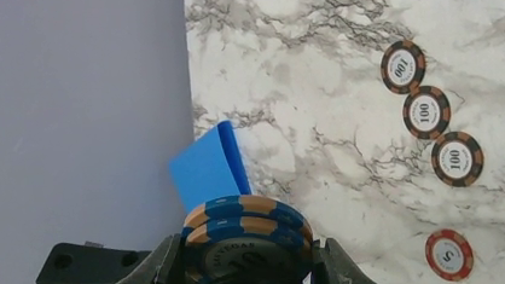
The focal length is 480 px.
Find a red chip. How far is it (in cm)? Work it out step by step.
Location: (448, 250)
Opposite edges: (449, 230), (449, 280)
Size in pixels = 280 − 230 = 50 px
Physical size ≈ 4.0 cm
Depth = focal length × physical size / size in pixels = 480 × 4.0 / 50 = 38.4 cm
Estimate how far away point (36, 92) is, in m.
0.573
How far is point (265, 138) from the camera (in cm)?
52.1
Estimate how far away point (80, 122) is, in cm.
60.9
